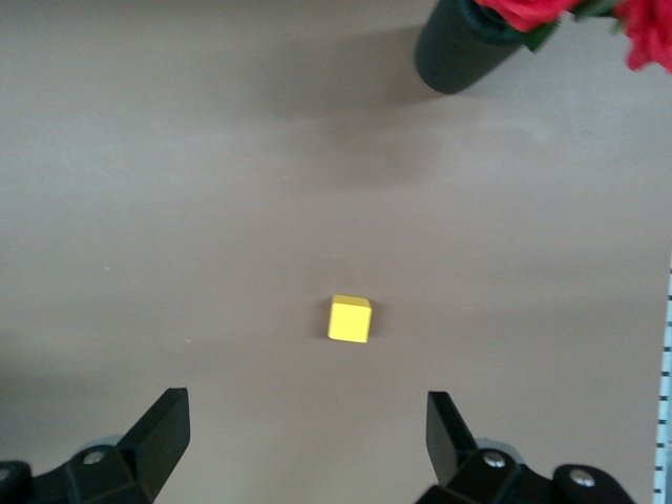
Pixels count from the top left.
If the black vase tows the yellow block near (349, 318) behind it, which way is the pair heading in the image, left or right?
=> right
Would the yellow block near (349, 318) have to move rightward in the image to sit directly above or below the black vase?
=> yes
